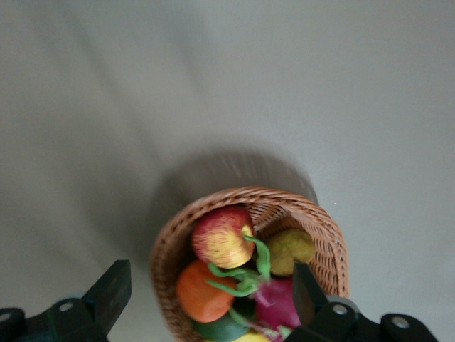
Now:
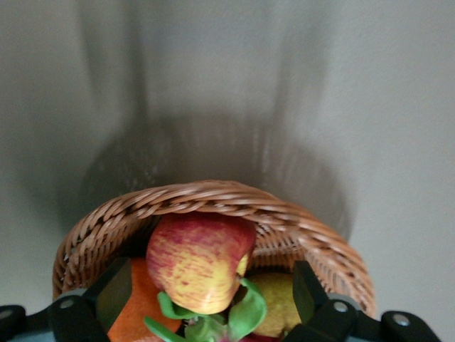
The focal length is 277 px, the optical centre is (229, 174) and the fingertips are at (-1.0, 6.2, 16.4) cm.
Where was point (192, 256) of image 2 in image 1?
[213, 235]
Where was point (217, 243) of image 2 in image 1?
[223, 223]
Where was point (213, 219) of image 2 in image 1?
[216, 213]
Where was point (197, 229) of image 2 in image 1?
[211, 221]
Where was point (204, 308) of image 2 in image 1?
[233, 260]
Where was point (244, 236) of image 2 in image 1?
[236, 214]
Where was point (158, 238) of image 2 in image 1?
[193, 236]
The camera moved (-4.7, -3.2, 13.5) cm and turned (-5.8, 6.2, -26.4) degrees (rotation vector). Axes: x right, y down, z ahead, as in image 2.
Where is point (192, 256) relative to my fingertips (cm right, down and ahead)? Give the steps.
Match in image 1: (213, 235)
Lens distortion: small
Corrected for the turn = (213, 235) rotated by (5.8, -6.2, 26.4) degrees = (165, 188)
Disparity in y = 188 - 256 = -68 px
Pixels from centre = 188 - 174 = 14 px
Depth = (focal length · move down - pixels from centre · move ahead) / disparity = (277 · (-3.2) - 14 · 13.5) / (-68) = (-886.4 - 189) / (-68) = -1075.4 / (-68) = 15.8 cm
Right of the camera = (x - centre x) · depth / focal length = (192 - 229) · 15.8 / 277 = -2.1 cm
Down from the camera = (y - centre y) · depth / focal length = (256 - 174) · 15.8 / 277 = 4.7 cm
From the fingertips = (right, down, depth) - fingertips = (-2.1, 4.7, 15.8) - (-1.0, 6.2, 16.4) = (-1.1, -1.5, -0.6) cm
Is that point where the fingertips would close? maybe
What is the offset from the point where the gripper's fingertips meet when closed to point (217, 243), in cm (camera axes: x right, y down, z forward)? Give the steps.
Match in image 1: (223, 223)
Lens distortion: small
Corrected for the turn = (223, 223) rotated by (5.8, -6.2, 26.4) degrees = (179, 181)
Disparity in y = 181 - 243 = -62 px
Pixels from centre = 181 - 174 = 7 px
Depth = (focal length · move down - pixels from centre · move ahead) / disparity = (277 · (-3.2) - 7 · 13.5) / (-62) = (-886.4 - 94.5) / (-62) = -980.9 / (-62) = 15.8 cm
Right of the camera = (x - centre x) · depth / focal length = (217 - 229) · 15.8 / 277 = -0.7 cm
Down from the camera = (y - centre y) · depth / focal length = (243 - 174) · 15.8 / 277 = 3.9 cm
From the fingertips = (right, down, depth) - fingertips = (-0.7, 3.9, 15.8) - (-1.0, 6.2, 16.4) = (0.3, -2.3, -0.6) cm
Is that point where the fingertips would close? no
